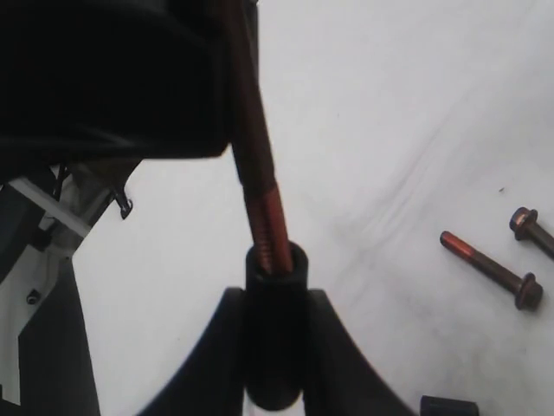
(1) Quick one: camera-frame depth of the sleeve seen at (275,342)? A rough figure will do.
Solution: 11 cm
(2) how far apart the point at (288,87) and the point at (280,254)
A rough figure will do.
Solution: 34 cm
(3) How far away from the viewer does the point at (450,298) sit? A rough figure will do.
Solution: 24 cm
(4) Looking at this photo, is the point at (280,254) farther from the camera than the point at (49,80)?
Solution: yes
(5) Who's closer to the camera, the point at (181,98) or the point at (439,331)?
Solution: the point at (181,98)
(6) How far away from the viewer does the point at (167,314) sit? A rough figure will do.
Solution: 40 cm
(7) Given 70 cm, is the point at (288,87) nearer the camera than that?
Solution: yes
